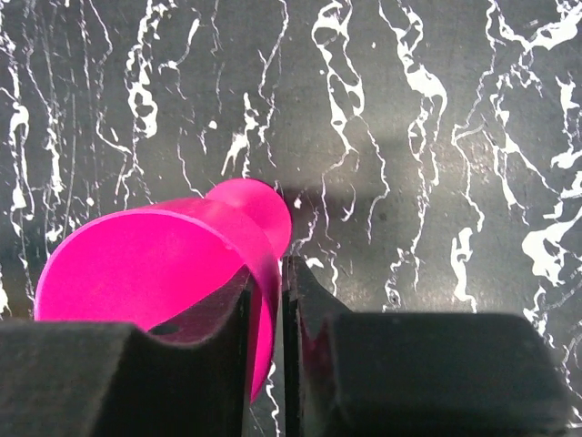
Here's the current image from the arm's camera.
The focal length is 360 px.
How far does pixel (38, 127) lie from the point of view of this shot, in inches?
12.5
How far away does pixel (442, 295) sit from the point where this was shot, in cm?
26.0
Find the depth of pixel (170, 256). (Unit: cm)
18.4
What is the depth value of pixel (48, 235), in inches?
13.1
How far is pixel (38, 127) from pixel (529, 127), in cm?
39.2
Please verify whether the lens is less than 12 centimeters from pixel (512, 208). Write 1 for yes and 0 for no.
0
